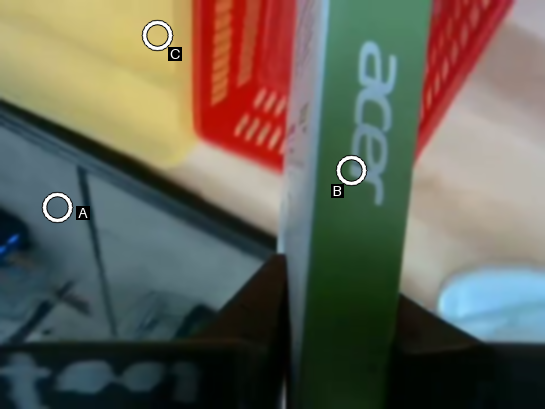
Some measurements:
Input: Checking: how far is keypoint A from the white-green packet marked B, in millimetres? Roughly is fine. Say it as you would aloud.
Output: two thousand eight hundred nineteen millimetres
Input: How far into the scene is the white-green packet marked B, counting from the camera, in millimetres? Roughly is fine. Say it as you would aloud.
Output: fifty-eight millimetres
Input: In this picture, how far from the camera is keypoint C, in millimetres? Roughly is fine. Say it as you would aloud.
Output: two hundred forty-two millimetres
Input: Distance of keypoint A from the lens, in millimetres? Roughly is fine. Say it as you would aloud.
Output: two thousand four hundred seventy-four millimetres
